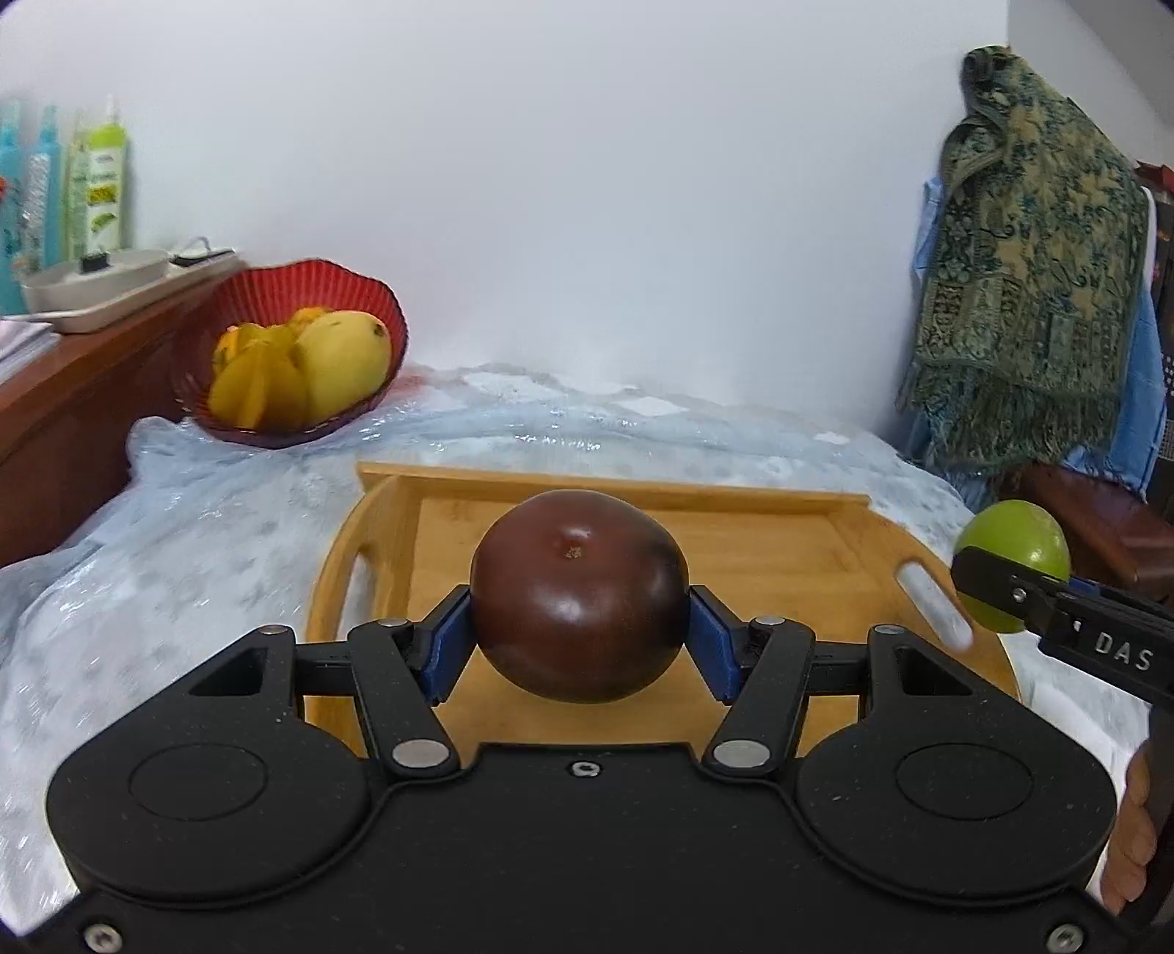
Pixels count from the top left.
the dark fruit seen at x=580, y=584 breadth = 0.055 m
distance from camera to the dark fruit seen at x=580, y=584 = 0.125 m
camera range to the green fruit seen at x=1021, y=531 = 0.178 m
d(the green fruit seen at x=1021, y=531, the dark fruit seen at x=580, y=584) = 0.195 m
